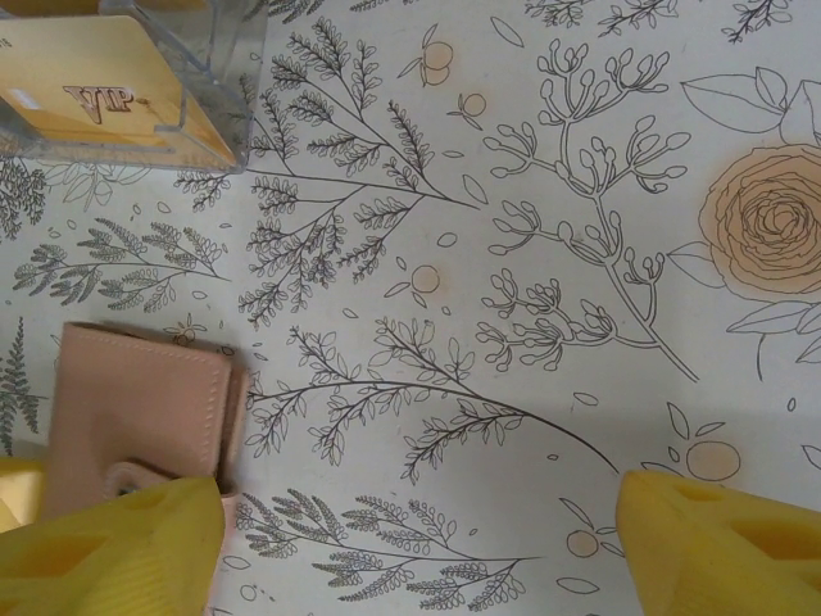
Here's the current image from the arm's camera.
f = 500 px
Is the wallet at 143,416 located at the right of the gripper, in this picture? Reply YES or NO.
=> NO.
How far back from the lens is the wallet at 143,416? I need it in centimetres.
=> Looks like 17.4 centimeters.
